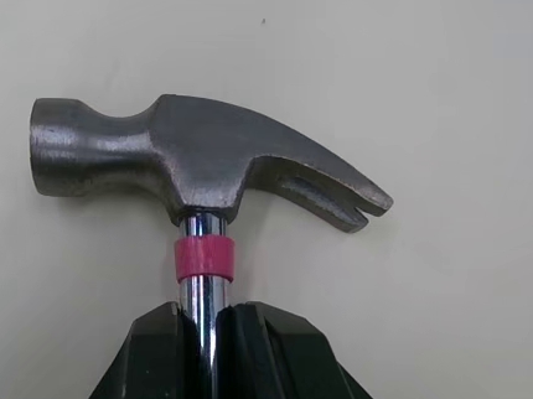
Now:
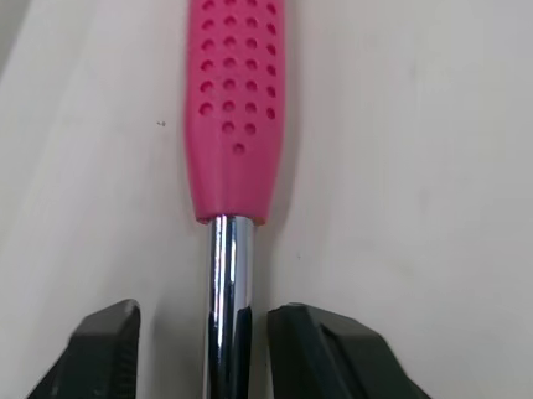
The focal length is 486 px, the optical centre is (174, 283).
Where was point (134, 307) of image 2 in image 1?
on the gripper
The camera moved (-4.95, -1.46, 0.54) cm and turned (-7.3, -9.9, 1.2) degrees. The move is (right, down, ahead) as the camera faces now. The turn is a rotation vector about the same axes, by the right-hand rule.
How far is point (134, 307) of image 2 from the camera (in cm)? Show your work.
Match in image 1: it moves with the camera, so can't triangulate
Depth by eye ≈ 9.3 cm
